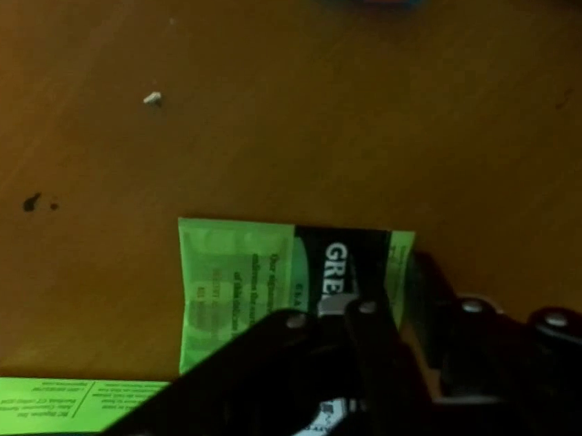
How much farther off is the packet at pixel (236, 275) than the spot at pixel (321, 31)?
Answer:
It's 3.1 cm farther away.
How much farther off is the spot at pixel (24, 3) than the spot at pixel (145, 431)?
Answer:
It's 5.4 cm farther away.
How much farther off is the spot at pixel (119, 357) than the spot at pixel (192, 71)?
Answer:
It's 4.2 cm farther away.
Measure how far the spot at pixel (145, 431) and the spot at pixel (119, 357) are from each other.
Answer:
11.0 cm or so.
